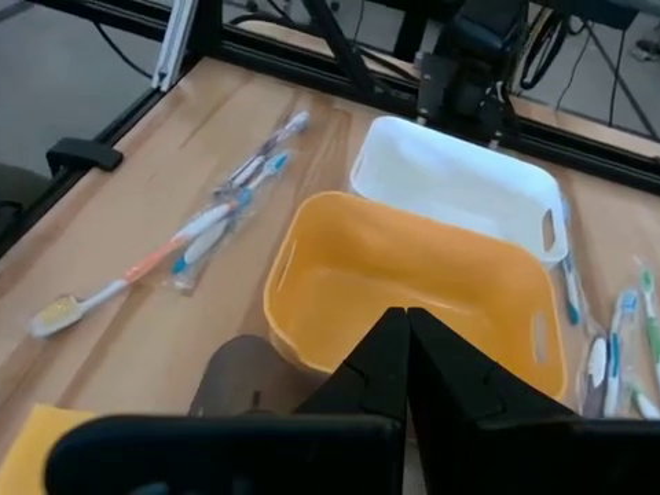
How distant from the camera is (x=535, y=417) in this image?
0.183 ft

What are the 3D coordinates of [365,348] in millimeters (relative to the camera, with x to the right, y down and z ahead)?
(6, 18, 80)

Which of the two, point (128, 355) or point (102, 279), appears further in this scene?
point (102, 279)

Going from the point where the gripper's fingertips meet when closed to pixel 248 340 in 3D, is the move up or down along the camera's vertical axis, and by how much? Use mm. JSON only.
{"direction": "down", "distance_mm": 33}

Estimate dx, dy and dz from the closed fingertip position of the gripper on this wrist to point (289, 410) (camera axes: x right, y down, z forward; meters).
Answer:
(-0.046, 0.092, 0.199)

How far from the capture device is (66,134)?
1729 mm

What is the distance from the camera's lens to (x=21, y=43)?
2061mm

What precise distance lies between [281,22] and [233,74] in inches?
7.59

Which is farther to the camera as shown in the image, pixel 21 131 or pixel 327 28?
pixel 21 131

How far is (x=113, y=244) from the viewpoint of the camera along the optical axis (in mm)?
377

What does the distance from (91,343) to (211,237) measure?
0.126 metres

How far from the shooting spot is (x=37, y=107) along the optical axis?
1.794 metres

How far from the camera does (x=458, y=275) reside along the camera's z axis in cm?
38.1

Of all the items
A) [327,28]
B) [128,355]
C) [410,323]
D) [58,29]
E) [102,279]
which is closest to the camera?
[410,323]

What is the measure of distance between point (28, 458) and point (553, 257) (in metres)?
0.393

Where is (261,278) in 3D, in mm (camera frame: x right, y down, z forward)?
(-57, 26, 382)

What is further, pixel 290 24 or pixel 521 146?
pixel 290 24

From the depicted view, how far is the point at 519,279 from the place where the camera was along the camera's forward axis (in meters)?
0.362

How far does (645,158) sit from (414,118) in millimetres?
371

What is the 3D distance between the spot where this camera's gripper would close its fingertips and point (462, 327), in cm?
29.8

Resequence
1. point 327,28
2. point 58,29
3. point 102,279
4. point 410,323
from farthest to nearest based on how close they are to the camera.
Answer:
point 58,29
point 327,28
point 102,279
point 410,323

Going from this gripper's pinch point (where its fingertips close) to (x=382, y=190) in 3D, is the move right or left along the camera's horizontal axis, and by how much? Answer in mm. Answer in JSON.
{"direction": "right", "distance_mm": 38}

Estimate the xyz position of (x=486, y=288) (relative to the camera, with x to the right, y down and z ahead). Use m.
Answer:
(0.137, 0.035, 0.381)

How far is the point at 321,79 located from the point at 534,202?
33.0 cm

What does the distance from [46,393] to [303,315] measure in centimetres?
17.6

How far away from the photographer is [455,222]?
18.93 inches

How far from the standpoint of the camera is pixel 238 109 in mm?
546
